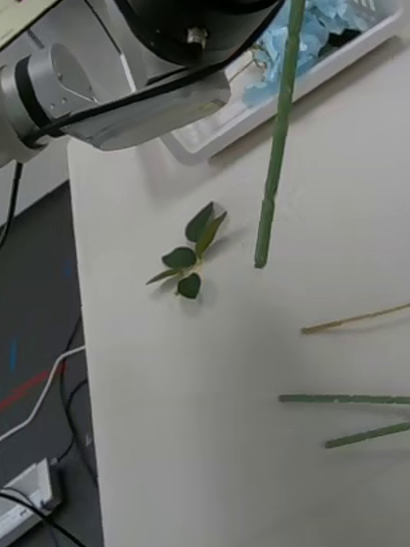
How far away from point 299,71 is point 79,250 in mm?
398

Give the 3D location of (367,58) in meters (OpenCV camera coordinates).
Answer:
(0.219, -0.289, 0.682)

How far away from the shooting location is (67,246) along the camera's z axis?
7.805ft

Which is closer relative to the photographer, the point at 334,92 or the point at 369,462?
the point at 369,462

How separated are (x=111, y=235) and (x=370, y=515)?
50.3 centimetres

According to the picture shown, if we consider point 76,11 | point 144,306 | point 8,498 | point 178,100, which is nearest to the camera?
point 178,100

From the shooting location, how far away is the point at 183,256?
61.6 centimetres

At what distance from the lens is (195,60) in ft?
0.90

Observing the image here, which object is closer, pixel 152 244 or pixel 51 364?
pixel 152 244

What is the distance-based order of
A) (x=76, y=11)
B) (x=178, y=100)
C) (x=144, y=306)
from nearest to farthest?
(x=178, y=100)
(x=144, y=306)
(x=76, y=11)

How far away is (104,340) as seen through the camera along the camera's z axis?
2.027 feet

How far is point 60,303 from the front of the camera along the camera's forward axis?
6.964 ft

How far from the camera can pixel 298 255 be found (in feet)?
1.76

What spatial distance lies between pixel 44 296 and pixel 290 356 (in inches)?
74.75

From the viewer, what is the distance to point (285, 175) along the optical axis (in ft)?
2.04

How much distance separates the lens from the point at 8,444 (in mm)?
1765

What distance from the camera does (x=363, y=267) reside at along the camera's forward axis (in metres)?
0.48

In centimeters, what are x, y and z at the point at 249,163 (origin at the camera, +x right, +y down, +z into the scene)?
(5.7, -14.4, 67.7)

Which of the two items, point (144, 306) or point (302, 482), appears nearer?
point (302, 482)

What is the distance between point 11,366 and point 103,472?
166.3 centimetres

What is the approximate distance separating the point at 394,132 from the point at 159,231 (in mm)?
310

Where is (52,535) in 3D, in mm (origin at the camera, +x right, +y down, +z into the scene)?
(-406, 696, 1450)

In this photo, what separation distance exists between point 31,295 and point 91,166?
1.48m
